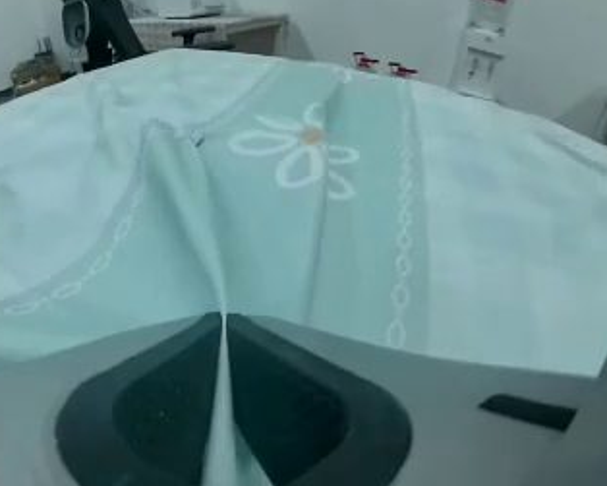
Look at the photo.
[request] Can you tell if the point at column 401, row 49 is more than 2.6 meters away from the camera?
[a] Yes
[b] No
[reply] b
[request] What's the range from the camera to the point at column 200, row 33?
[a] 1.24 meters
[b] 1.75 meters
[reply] a
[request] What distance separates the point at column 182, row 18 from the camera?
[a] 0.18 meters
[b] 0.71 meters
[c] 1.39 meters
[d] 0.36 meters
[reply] c
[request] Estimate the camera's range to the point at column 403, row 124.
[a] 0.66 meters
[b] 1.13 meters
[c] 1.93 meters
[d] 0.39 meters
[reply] d
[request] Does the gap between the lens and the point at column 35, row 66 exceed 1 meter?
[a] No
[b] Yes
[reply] b
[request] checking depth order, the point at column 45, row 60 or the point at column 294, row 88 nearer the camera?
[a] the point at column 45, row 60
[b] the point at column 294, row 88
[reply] b
